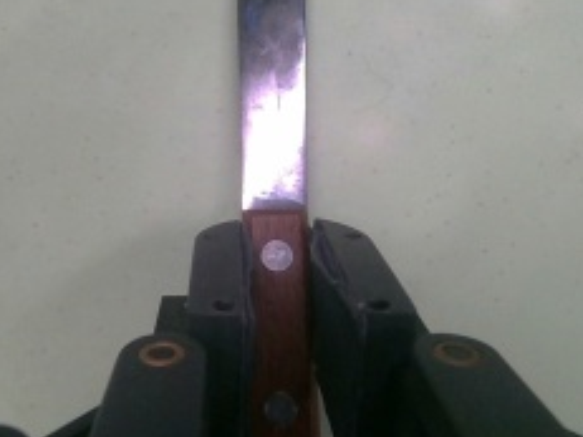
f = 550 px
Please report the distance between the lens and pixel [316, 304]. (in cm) Maybe 9.0 centimetres.
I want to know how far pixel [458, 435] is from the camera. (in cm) That's 5.9 centimetres.
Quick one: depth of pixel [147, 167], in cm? It's roughly 11.6 centimetres from the lens.
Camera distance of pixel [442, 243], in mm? That's 122 millimetres.
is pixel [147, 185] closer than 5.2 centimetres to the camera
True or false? False.
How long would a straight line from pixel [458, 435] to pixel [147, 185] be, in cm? It's about 8.0 centimetres.
